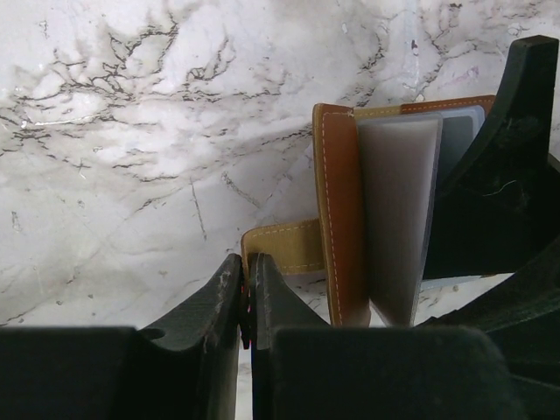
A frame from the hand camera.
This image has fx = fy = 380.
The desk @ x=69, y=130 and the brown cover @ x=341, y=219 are 12.8 centimetres apart.
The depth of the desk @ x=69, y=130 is 16.9 centimetres.
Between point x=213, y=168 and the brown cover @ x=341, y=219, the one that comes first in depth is the brown cover @ x=341, y=219.
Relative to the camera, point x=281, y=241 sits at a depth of 15.2 centimetres.
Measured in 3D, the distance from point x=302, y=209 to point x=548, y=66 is 11.7 centimetres.
